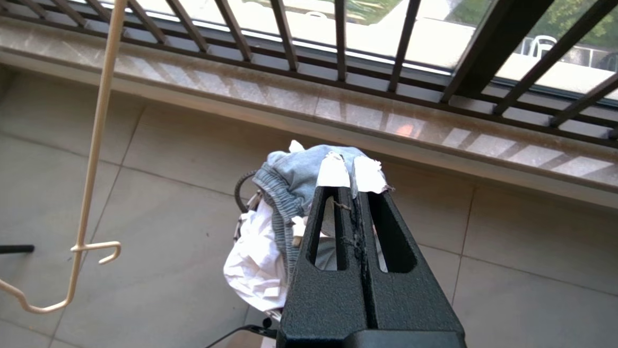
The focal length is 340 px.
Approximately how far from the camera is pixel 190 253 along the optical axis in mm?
1130

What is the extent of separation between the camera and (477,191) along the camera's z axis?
1.06m

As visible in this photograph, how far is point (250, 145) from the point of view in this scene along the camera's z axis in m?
1.17

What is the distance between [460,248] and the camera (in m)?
1.05

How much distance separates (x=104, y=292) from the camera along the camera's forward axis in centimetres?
114.6

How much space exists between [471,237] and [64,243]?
1372 millimetres

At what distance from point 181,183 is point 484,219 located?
1.00 m

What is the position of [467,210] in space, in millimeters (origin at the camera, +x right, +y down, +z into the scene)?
(502, 115, 1065)

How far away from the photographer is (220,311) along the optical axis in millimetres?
1058

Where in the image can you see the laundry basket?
[238,191]

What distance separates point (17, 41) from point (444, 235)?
1531 millimetres

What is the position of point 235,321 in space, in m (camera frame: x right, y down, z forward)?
(-0.222, 0.451, 1.045)

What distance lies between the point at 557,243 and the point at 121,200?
4.679 ft

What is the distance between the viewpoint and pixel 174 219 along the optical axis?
3.825 feet

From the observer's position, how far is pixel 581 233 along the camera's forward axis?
0.99 metres
